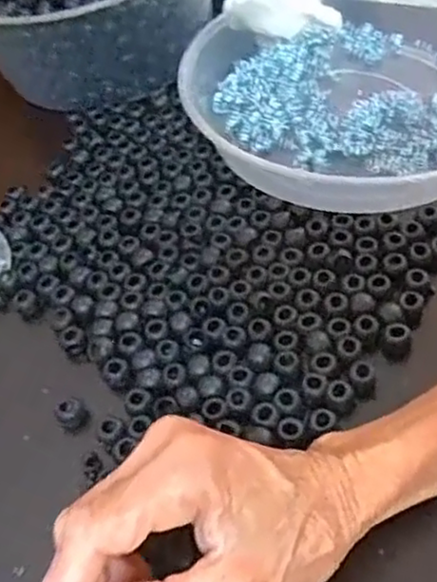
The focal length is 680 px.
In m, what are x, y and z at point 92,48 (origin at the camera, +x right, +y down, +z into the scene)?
(-0.092, -0.176, 0.486)

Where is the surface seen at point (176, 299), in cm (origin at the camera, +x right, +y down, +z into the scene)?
(-2.4, 0.5, 39.4)

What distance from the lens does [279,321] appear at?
37.2cm

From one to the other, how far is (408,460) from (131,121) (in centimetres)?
33.4

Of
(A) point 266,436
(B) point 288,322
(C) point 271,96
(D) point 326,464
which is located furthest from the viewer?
(C) point 271,96

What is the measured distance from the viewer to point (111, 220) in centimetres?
44.3

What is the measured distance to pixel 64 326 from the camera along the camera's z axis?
39.7 centimetres

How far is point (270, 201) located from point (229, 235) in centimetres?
3.5

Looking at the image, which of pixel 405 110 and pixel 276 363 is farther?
pixel 405 110

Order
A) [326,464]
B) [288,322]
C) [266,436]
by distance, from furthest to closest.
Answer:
[288,322]
[266,436]
[326,464]

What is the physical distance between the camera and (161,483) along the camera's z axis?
0.24 m

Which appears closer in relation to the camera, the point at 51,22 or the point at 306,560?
the point at 306,560

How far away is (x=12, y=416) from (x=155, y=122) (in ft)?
0.78

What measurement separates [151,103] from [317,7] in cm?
15.7

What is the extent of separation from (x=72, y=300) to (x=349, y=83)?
0.837ft

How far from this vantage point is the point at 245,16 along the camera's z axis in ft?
1.70

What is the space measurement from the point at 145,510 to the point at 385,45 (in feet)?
1.33

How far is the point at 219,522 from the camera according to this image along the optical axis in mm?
249

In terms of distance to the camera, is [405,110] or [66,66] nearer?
[405,110]

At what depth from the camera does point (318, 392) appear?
344 millimetres

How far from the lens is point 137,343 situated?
38.1 cm

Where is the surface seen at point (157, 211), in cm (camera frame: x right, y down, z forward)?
(-4.0, -5.2, 44.1)

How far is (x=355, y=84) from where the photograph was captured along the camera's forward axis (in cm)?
48.7
